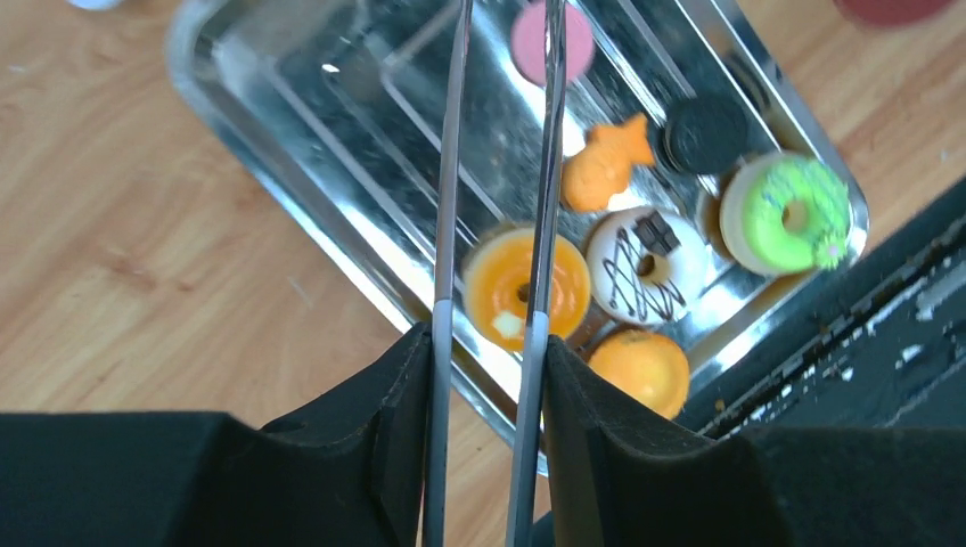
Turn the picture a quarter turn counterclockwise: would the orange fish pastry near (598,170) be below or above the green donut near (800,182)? Below
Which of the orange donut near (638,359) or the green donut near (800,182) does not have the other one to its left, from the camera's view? The orange donut
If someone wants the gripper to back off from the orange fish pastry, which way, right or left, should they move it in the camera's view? Left
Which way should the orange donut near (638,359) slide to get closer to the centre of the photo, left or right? Left
